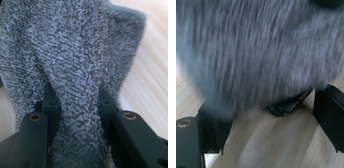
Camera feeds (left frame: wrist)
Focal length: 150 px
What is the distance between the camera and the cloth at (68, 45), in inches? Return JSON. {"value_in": 3.3}
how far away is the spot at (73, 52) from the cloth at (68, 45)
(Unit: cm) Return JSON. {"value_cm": 0.5}
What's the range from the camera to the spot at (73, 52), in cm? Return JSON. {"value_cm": 8.4}
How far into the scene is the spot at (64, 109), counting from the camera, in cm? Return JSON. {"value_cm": 7.9}
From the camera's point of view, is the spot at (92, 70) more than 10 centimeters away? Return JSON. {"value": false}
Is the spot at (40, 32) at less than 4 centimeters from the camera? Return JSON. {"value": false}
